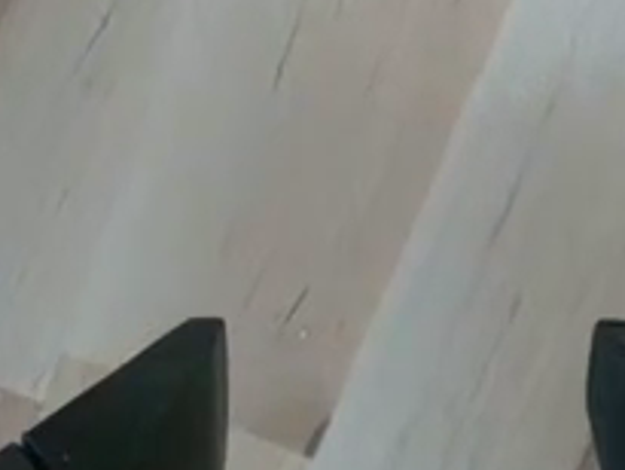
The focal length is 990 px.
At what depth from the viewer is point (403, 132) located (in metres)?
0.144

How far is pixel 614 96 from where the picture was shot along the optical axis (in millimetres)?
140

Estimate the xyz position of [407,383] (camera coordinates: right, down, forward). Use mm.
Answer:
(15, 23, 154)

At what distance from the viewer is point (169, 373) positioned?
0.090 m

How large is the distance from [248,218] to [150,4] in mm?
35

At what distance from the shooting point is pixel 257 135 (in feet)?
0.481

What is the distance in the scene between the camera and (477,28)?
0.140 metres

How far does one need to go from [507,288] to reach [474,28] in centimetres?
3.9

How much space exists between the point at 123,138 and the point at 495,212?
5.7 centimetres

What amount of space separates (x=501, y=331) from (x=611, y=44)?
4.5 centimetres

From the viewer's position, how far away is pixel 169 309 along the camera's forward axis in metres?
0.155

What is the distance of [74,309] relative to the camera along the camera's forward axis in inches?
6.15

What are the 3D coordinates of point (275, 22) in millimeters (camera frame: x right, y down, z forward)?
(-5, -31, 142)

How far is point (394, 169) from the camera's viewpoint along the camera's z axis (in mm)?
146

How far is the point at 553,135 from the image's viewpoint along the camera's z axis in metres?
0.142

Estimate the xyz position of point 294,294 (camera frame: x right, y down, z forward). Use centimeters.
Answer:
(-0.3, 0.9, 15.2)
